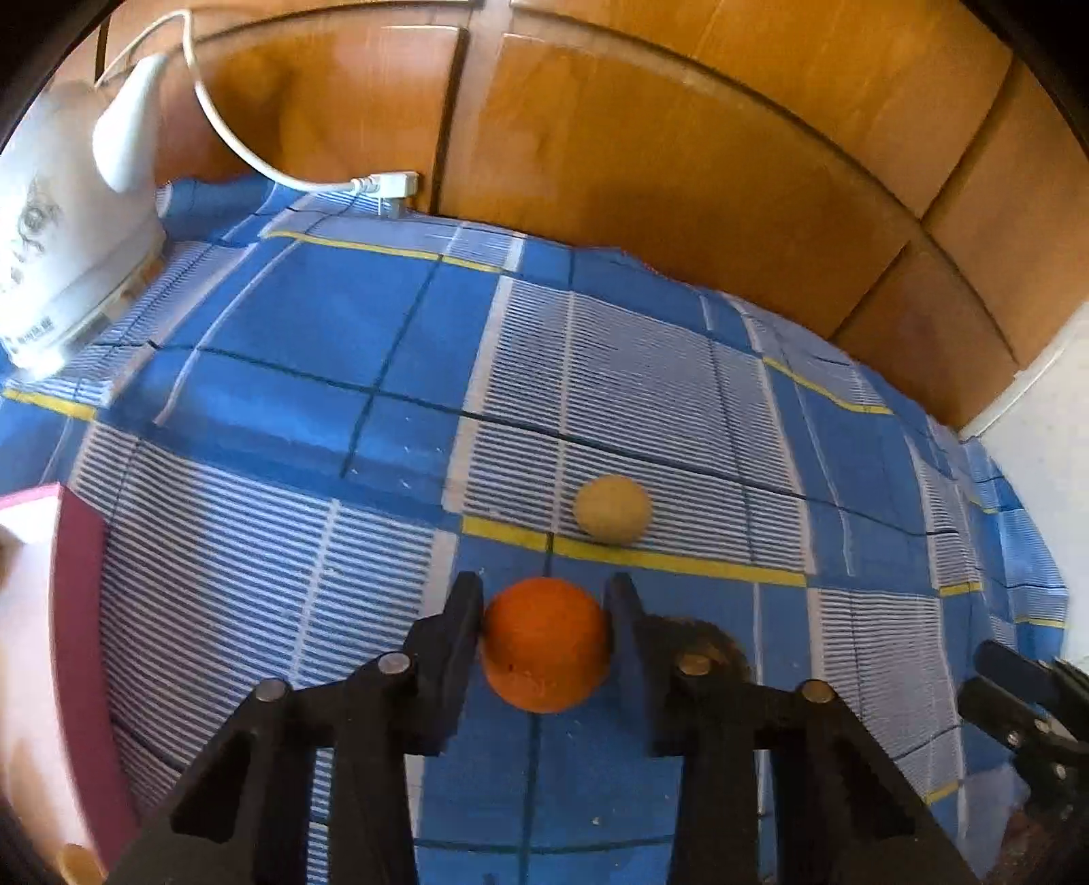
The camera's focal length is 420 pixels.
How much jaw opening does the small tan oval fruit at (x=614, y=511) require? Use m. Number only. 0.028
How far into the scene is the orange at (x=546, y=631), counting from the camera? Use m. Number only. 0.099
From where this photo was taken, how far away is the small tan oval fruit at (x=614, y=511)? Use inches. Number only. 5.6
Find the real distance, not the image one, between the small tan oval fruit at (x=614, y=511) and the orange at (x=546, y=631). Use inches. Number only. 2.2
